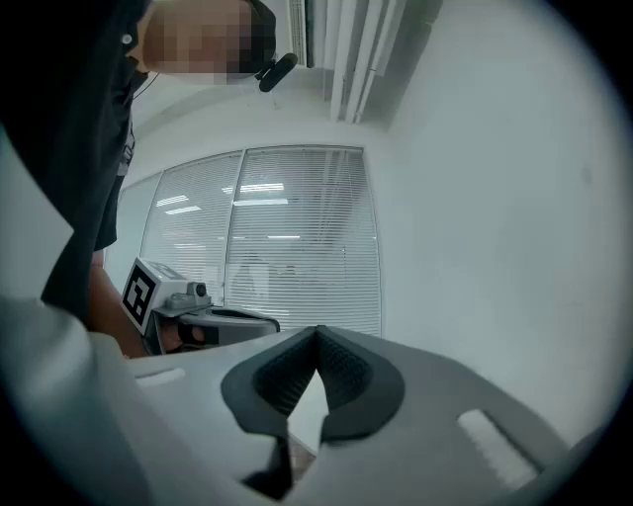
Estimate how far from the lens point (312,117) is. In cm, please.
Approximately 126.0 cm.
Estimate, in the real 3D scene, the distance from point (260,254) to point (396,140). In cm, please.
Roughly 158.8 cm in a straight line.
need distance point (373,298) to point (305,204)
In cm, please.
That's roughly 86.2 cm.
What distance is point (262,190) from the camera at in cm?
Maybe 111.0 cm.
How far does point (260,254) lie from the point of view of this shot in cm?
I'd estimate 102.6 cm.
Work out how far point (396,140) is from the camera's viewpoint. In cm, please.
Approximately 114.1 cm.
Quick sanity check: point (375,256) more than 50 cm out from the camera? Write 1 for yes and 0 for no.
1
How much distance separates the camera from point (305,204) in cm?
Close to 110.2 cm.
